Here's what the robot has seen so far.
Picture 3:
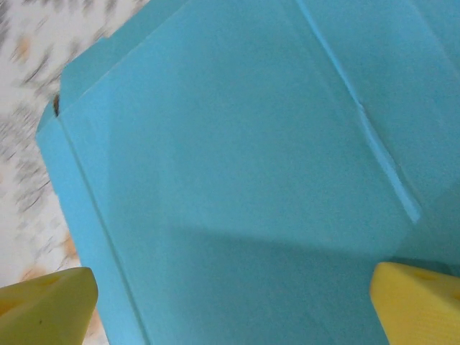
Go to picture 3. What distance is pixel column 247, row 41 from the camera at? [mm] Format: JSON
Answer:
{"result_mm": 114}
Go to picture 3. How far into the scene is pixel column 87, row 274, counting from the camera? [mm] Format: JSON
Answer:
{"result_mm": 89}
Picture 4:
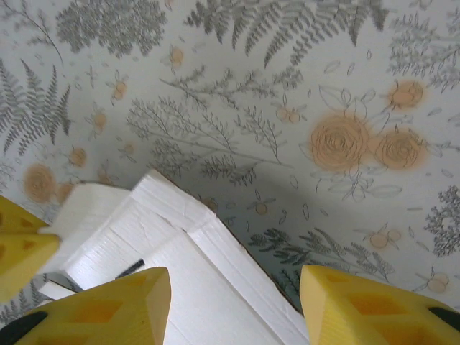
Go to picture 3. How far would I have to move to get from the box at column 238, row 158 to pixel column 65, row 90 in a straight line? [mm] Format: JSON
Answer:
{"result_mm": 115}
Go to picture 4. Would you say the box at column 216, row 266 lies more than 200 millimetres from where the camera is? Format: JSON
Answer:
{"result": false}
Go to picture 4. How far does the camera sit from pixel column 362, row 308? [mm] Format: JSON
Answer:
{"result_mm": 73}
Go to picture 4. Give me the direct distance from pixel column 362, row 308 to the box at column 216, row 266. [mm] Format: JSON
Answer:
{"result_mm": 84}
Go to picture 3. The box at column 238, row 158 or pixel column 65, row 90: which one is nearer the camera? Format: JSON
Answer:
{"result": "box at column 238, row 158"}
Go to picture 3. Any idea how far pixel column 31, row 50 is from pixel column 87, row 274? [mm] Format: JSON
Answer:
{"result_mm": 164}
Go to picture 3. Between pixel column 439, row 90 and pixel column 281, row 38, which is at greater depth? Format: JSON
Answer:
{"result": "pixel column 281, row 38"}
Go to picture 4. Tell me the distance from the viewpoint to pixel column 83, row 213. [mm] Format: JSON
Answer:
{"result_mm": 143}
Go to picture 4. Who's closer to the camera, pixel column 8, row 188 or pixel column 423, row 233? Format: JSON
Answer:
{"result": "pixel column 423, row 233"}
